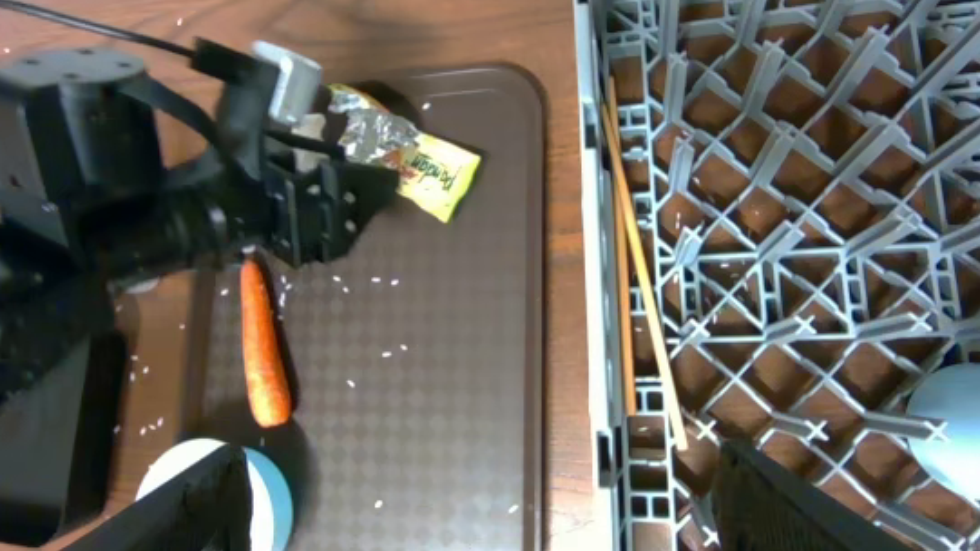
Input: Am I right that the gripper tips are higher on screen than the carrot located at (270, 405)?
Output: no
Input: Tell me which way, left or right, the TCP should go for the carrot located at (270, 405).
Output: left
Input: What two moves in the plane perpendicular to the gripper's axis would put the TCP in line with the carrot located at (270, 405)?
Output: left: 165 millimeters, down: 203 millimeters
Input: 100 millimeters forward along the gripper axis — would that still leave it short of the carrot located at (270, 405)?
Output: yes
